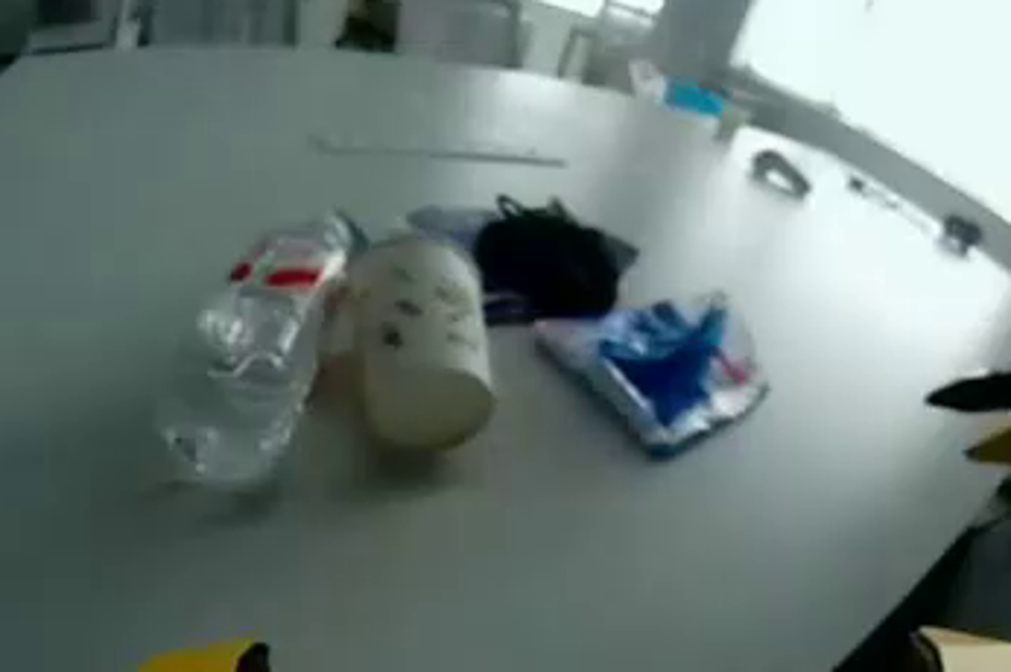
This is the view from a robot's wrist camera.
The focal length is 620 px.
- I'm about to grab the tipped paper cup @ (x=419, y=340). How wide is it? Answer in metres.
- The tipped paper cup @ (x=419, y=340): about 0.056 metres.
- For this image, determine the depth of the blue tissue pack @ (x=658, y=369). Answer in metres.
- About 0.349 metres.
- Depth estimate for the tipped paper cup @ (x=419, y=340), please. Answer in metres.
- The camera is 0.242 metres from the tipped paper cup @ (x=419, y=340).
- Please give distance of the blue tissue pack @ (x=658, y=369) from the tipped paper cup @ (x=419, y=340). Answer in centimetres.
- It's about 15.4 centimetres.
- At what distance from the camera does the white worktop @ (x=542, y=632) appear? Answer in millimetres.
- The camera is 215 millimetres from the white worktop @ (x=542, y=632).
